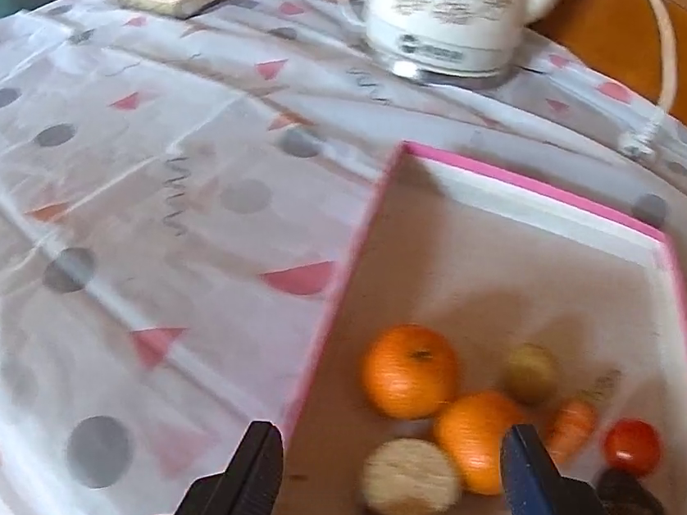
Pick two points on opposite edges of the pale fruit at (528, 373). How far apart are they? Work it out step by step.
True size ≈ 2.5 cm
Opposite edges: (504, 372), (558, 376)
Apparent size = √((558 − 504)² + (376 − 372)²) = 54 px
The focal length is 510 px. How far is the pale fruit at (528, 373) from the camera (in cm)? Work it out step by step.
Distance from the camera = focal length × true size / apparent size = 510 × 2.5 / 54 = 23.6 cm
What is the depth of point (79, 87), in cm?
32.8
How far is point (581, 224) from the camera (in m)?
0.303
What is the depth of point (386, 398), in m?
0.192
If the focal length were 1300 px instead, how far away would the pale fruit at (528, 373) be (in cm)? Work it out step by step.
Distance from the camera = focal length × true size / apparent size = 1300 × 2.5 / 54 = 60.2 cm
